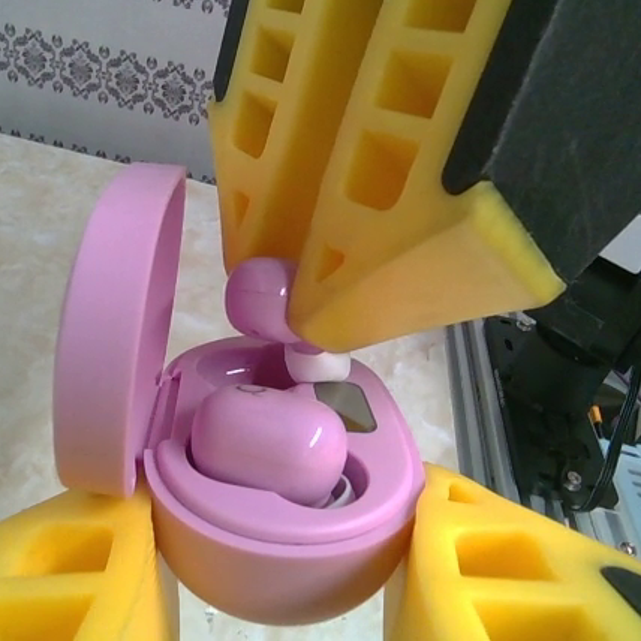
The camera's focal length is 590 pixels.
- how long the seated earbud at pixel x=259, y=438 in real life
A) 2.1 cm B) 4.5 cm
- A
- How broad is the seated earbud at pixel x=259, y=438 in cm?
- 1.3 cm
- Depth of the hinged lid from the viewer?
A) 1.6 cm B) 6.1 cm C) 3.2 cm
- B
- Please determine how far apart the hinged lid at pixel x=119, y=297 and the charging case at pixel x=268, y=559 are.
A) 7.3 cm B) 32.5 cm C) 15.4 cm D) 3.4 cm
- D
